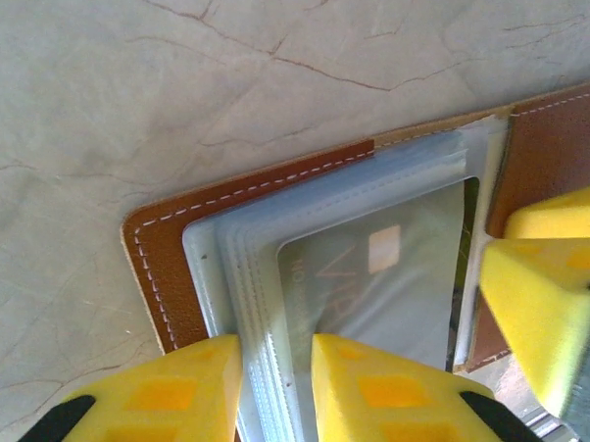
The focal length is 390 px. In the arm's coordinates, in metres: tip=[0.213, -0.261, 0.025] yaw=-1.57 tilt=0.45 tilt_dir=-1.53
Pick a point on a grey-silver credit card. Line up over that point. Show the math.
Grey-silver credit card: at (384, 266)
Where the gripper would land: (274, 353)
Gap right in the picture ~ 0.028 m
Gap up in the picture ~ 0.020 m
Picture right, in the arm's axes = (cos(yaw), sin(yaw)) = (cos(-1.57), sin(-1.57)) = (0.001, -1.000)
Picture up, in the arm's axes = (-sin(yaw), cos(yaw)) = (1.000, 0.001)
Move = gap right * picture right + gap up * picture up = 0.028 * (0.001, -1.000) + 0.020 * (1.000, 0.001) = (0.020, -0.028) m
New position = tip + move = (0.213, -0.261) + (0.020, -0.028) = (0.233, -0.289) m
Length of the move = sqrt(0.020**2 + (-0.028)**2) = 0.034 m
Lined up already (within 0.02 m)? 0.034 >= 0.02, so no
